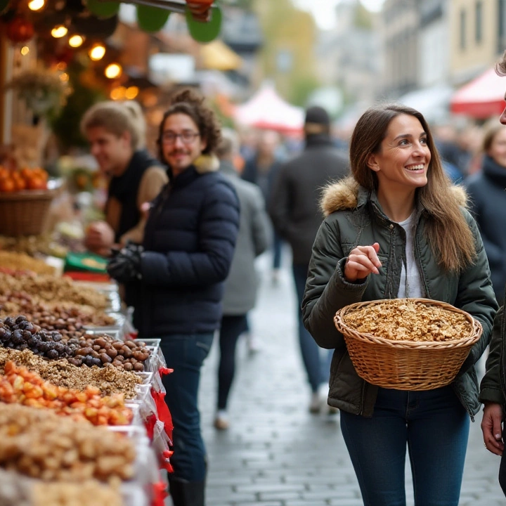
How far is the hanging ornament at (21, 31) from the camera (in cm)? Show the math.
Edges: (5, 30), (34, 30)
True size ≈ 21.7 cm
Apparent size = 34 - 5 = 29 px
Focal length ≈ 920 px
Depth = focal length · true size / apparent size = 920 · 21.7 / 29 = 688.4 cm
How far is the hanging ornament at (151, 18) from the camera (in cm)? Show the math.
Edges: (136, 13), (170, 13)
True size ≈ 21.4 cm
Apparent size = 170 - 136 = 34 px
Depth = focal length · true size / apparent size = 920 · 21.4 / 34 = 579.1 cm
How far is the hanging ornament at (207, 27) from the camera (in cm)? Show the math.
Edges: (186, 22), (222, 22)
True size ≈ 23.1 cm
Apparent size = 222 - 186 = 36 px
Depth = focal length · true size / apparent size = 920 · 23.1 / 36 = 590.3 cm
